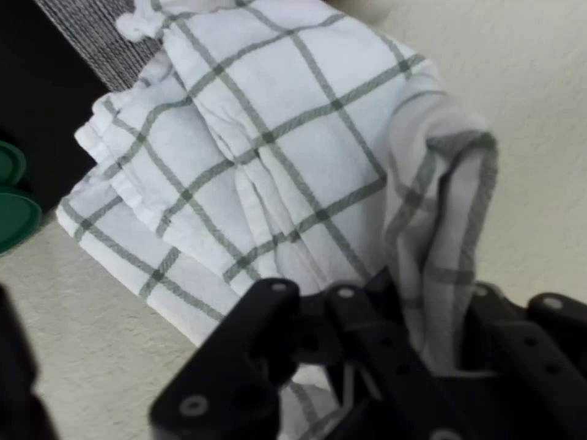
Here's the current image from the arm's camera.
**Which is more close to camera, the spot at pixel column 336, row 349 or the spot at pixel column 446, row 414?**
The spot at pixel column 446, row 414

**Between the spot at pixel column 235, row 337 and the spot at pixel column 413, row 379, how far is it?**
About 4.1 cm

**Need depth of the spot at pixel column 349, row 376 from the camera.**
About 10.6 cm

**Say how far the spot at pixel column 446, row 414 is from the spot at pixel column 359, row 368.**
About 2.8 cm

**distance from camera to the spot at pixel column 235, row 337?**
About 10.4 cm

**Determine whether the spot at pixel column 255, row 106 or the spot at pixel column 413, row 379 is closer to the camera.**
The spot at pixel column 413, row 379

